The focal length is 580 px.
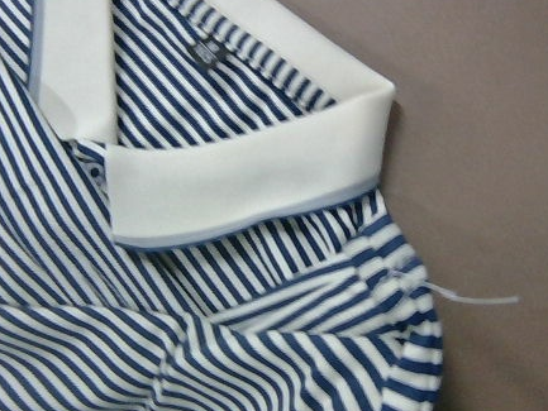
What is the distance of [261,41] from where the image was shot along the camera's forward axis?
0.808 feet

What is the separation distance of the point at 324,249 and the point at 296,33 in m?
0.091

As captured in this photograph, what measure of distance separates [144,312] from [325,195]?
0.284ft

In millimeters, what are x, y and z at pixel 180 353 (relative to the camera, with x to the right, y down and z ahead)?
(-35, 56, 226)

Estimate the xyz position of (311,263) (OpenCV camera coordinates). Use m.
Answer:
(0.015, 0.023, 0.232)

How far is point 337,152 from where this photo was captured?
0.228m

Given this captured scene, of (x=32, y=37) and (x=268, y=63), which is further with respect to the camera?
(x=32, y=37)

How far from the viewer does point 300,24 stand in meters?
0.242

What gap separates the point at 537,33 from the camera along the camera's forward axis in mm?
225

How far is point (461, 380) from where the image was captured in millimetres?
224

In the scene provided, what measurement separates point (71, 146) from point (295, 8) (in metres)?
0.114

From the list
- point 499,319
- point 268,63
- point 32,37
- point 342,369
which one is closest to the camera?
point 342,369

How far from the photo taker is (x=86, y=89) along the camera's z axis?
0.259 metres

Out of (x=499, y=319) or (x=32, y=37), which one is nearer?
(x=499, y=319)

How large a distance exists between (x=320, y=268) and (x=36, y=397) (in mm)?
127

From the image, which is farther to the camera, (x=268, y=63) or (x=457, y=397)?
(x=268, y=63)

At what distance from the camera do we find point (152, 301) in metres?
0.246

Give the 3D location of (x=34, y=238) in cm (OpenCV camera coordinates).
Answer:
(-10.2, 1.4, 25.7)

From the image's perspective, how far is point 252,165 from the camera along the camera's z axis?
0.767ft

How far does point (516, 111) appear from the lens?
0.737ft

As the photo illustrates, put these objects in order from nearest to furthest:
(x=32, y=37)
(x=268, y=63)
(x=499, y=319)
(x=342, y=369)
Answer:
(x=342, y=369) → (x=499, y=319) → (x=268, y=63) → (x=32, y=37)

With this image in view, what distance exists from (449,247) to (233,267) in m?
0.087

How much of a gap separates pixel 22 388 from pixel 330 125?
6.46 inches
